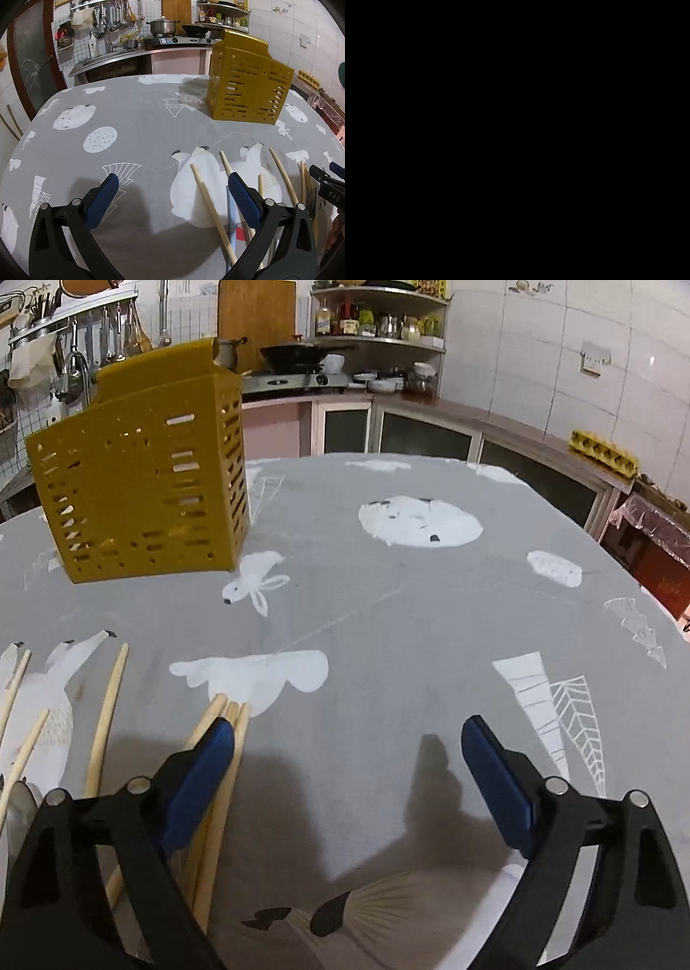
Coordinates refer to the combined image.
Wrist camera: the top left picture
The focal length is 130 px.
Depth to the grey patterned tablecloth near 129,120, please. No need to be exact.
23 centimetres

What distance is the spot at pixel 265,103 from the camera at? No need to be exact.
20 centimetres

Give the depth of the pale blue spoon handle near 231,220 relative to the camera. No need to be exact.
11 centimetres

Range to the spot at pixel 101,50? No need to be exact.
101 centimetres

